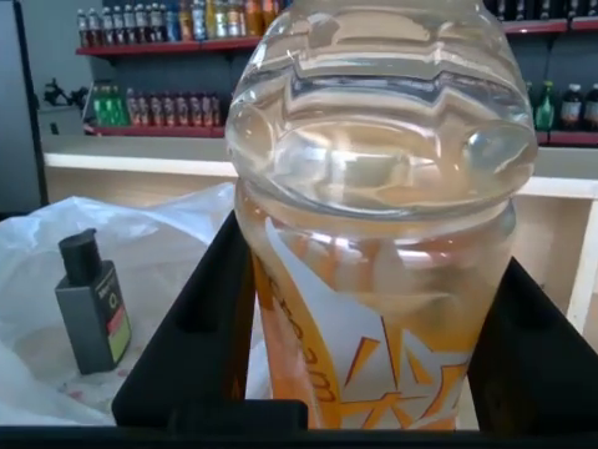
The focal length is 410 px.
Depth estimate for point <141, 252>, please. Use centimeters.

49.1 centimeters

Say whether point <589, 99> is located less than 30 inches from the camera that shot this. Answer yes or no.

no

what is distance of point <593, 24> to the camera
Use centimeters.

141.0 centimeters

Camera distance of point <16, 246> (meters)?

0.421 meters

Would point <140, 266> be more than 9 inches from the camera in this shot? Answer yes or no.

yes

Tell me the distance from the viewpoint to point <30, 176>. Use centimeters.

60.9 centimeters

